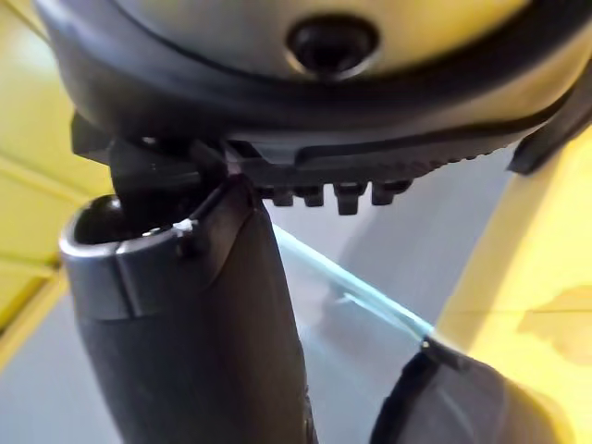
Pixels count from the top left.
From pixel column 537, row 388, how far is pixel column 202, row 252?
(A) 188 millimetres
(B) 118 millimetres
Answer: A
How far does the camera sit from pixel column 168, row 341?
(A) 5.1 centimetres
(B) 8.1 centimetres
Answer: A
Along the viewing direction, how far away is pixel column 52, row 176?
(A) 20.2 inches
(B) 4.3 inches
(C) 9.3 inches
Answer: C
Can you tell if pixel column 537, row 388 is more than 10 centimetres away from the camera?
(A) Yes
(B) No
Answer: A
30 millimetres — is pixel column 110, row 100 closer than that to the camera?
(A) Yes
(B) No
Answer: B
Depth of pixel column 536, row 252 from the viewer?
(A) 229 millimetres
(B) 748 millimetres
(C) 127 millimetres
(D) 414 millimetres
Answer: A
